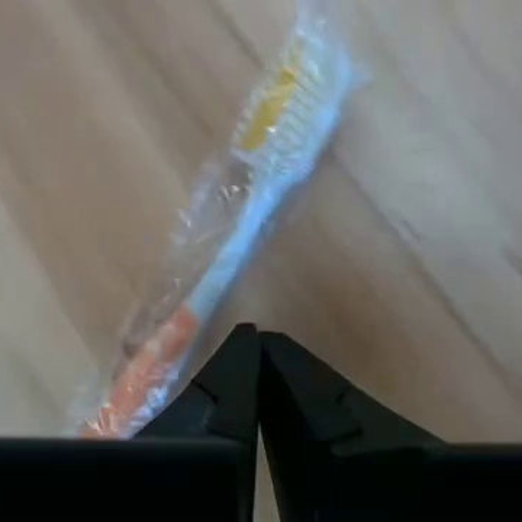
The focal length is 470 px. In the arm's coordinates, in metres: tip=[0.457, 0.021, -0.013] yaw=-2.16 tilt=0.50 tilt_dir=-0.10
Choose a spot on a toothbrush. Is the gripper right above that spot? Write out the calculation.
Toothbrush: pixel (221, 254)
Spot straight below the gripper: (258, 342)
Error right in the image ≈ -0.009 m
Error up in the image ≈ 0.021 m
Image right, in the arm's axes = (cos(yaw), sin(yaw)) = (cos(-2.16), sin(-2.16)) = (-0.556, -0.831)
Image up, in the arm's axes = (-sin(yaw), cos(yaw)) = (0.831, -0.556)
Move = error right * image right + error up * image up = -0.009 * (-0.556, -0.831) + 0.021 * (0.831, -0.556) = (0.022, -0.004) m
Target = tip + move = (0.457, 0.021) + (0.022, -0.004) = (0.479, 0.017) m
Length of the move = sqrt(0.022^2 + (-0.004)^2) = 0.022 m
Lined up (within 0.02 m)? 0.022 >= 0.02, so no
